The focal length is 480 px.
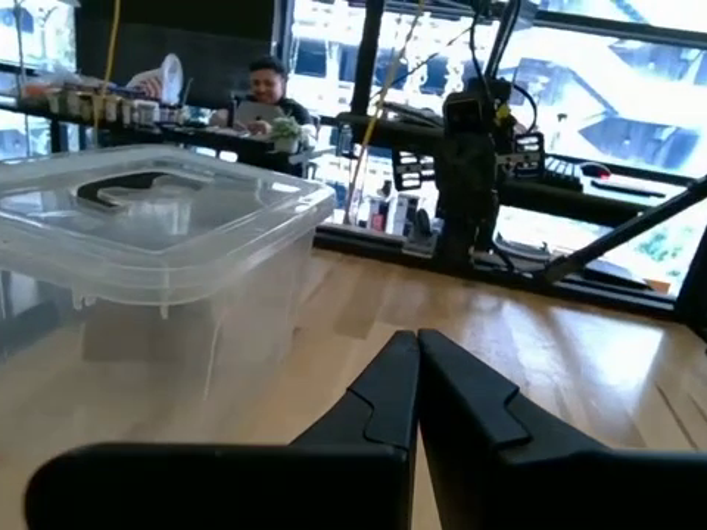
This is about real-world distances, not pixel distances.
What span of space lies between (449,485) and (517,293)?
2.125 ft

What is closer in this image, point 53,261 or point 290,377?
point 53,261

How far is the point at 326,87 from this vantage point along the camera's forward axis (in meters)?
3.159

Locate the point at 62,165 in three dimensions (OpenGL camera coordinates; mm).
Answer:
(-189, 65, -310)

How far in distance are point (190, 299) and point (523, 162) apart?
0.478 meters

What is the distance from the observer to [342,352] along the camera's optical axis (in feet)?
1.427

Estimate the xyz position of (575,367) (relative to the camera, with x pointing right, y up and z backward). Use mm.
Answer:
(232, -107, -491)

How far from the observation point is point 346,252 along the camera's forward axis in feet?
2.414

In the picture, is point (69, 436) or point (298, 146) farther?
point (298, 146)

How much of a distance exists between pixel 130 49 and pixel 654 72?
3.297 meters

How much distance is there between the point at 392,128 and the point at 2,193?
1.460 feet

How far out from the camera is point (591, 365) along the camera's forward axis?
50.1 centimetres

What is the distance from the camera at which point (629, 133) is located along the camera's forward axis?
2.684 metres

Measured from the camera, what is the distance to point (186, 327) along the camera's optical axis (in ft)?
0.920

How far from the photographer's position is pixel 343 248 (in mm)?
742

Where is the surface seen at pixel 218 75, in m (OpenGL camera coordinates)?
(-0.925, 1.300, -3.279)

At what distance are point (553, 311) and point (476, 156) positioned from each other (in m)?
0.234

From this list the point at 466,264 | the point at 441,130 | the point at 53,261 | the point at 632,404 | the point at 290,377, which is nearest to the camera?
the point at 53,261

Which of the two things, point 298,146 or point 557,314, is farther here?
point 298,146

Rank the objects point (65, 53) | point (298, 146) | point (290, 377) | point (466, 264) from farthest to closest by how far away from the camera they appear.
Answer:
point (65, 53), point (298, 146), point (466, 264), point (290, 377)

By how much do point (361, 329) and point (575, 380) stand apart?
21.8 cm

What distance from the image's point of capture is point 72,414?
31.0 centimetres

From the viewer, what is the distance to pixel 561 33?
263.1cm
